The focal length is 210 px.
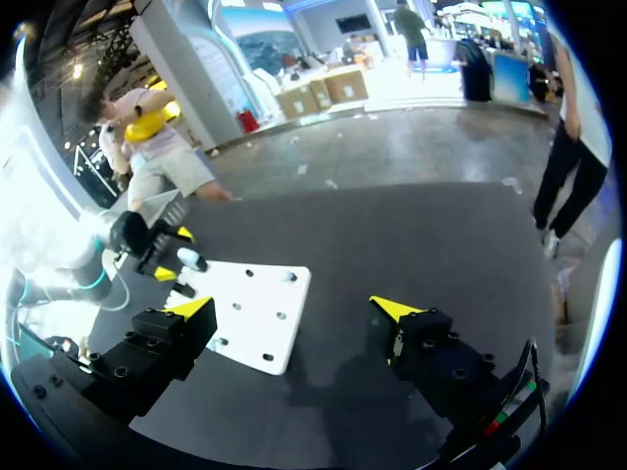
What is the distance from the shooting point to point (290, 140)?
253.5cm

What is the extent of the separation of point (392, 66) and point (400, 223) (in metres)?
3.816

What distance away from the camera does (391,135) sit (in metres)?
1.831

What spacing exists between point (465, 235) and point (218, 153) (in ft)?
13.145

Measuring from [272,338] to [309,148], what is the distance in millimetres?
2215

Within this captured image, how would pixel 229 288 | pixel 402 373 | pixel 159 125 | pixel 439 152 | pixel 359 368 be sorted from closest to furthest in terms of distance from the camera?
pixel 402 373 → pixel 359 368 → pixel 229 288 → pixel 159 125 → pixel 439 152

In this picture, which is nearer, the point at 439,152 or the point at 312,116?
the point at 439,152

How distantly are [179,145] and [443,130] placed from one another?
2.237 meters

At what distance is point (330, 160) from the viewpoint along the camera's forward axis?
1.887 meters

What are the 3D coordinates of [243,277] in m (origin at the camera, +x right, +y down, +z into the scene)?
(-0.117, 0.072, 0.334)

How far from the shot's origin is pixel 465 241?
24.3 centimetres

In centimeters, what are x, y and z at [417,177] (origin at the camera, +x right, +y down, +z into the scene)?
(76.5, -41.1, 136.2)

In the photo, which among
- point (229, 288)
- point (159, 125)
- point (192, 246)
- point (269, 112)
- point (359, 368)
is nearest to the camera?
point (359, 368)

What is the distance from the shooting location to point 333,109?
2590 mm

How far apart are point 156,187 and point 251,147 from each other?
7.558ft

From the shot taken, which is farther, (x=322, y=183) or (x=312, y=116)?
(x=312, y=116)

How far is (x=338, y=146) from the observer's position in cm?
200.2

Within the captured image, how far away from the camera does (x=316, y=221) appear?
14.57 inches

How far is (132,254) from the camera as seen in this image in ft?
1.069

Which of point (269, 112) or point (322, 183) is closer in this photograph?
point (322, 183)

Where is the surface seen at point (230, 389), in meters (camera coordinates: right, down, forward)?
(-0.111, 0.219, 0.218)

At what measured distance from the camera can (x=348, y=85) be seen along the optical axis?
2380mm

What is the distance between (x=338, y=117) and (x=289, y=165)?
3.870ft
